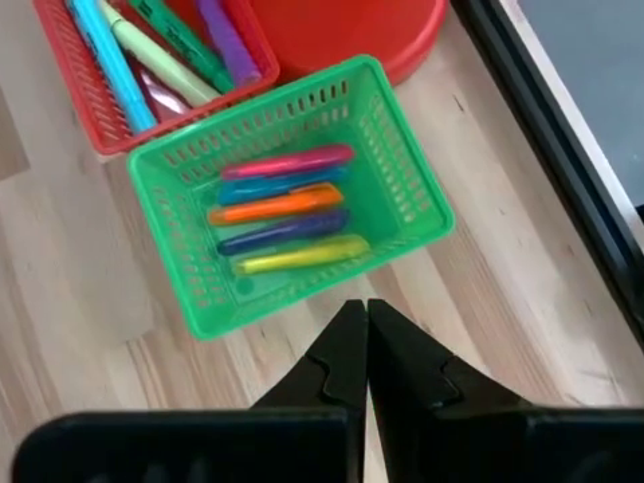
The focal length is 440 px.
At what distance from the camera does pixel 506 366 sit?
277 millimetres

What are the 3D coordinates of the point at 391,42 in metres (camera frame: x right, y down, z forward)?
(0.045, -0.130, 0.281)

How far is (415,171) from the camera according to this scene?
243mm

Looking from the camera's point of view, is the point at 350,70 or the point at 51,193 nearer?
the point at 350,70

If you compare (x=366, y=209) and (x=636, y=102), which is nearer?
(x=366, y=209)

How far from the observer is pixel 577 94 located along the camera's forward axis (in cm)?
119.3

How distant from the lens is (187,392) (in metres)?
0.278

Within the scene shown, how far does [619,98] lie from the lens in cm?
119.1

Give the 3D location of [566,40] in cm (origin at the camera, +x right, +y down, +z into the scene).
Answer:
(69.9, -57.2, 121.3)

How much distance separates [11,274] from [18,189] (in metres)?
0.058

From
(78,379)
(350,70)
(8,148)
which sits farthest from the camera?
(8,148)

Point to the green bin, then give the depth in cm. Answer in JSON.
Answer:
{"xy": [173, 176], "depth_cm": 27.2}

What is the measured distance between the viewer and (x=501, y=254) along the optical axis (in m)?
0.287

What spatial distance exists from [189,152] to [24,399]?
0.192m

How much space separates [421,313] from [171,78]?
227 millimetres

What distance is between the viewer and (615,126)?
1.180 meters

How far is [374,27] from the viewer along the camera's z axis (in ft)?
0.926

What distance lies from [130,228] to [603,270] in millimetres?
315
